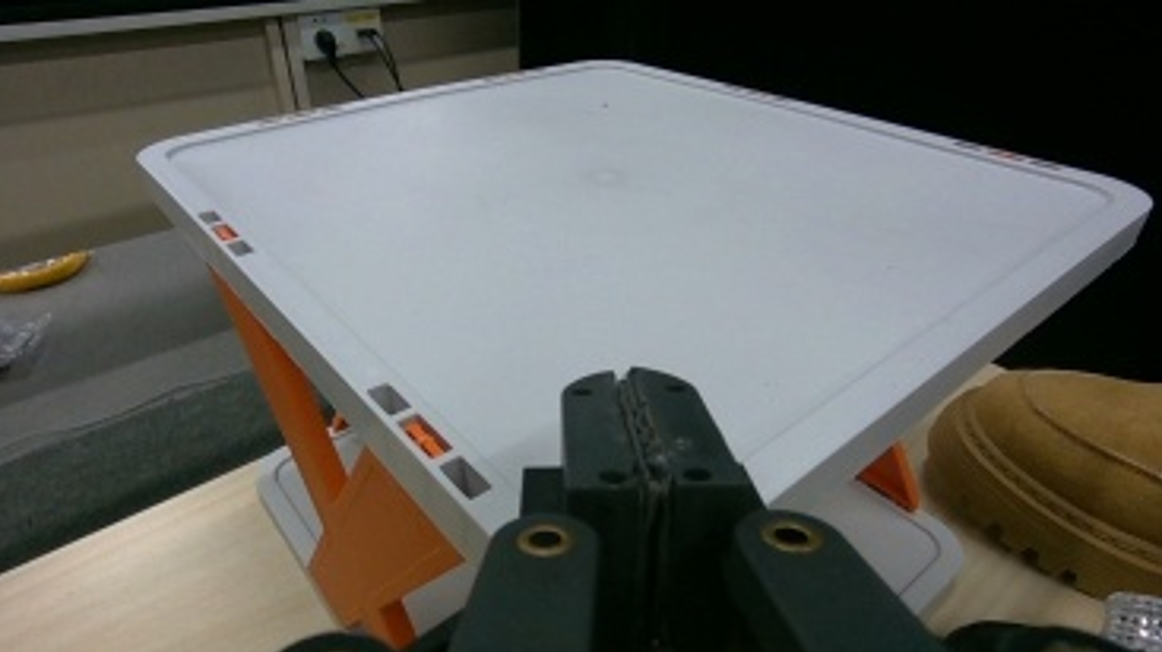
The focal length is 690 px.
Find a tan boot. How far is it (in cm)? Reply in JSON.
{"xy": [1084, 463], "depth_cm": 28.7}
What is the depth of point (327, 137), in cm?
26.2
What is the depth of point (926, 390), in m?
0.14
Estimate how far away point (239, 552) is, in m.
0.31
